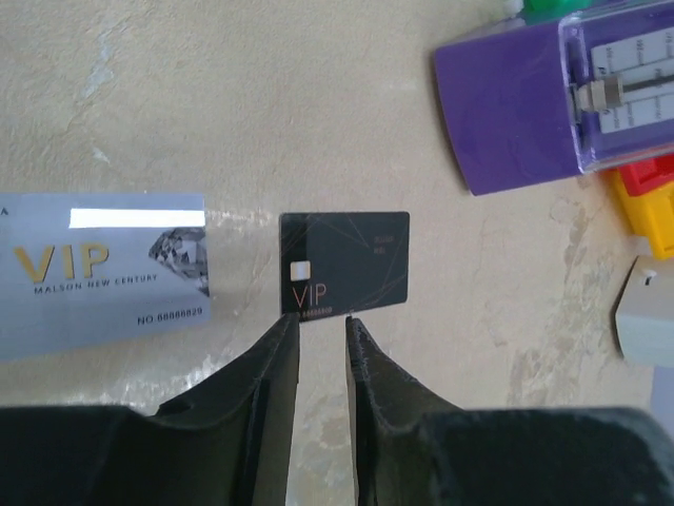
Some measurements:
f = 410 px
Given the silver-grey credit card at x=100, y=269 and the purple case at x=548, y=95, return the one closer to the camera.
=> silver-grey credit card
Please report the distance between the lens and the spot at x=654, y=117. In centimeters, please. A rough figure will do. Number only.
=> 19
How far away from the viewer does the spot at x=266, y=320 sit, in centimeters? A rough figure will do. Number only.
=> 19
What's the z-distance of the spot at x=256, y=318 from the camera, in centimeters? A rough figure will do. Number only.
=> 19
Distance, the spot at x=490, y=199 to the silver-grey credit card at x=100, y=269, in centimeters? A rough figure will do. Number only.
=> 24
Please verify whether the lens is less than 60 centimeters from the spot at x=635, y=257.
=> yes
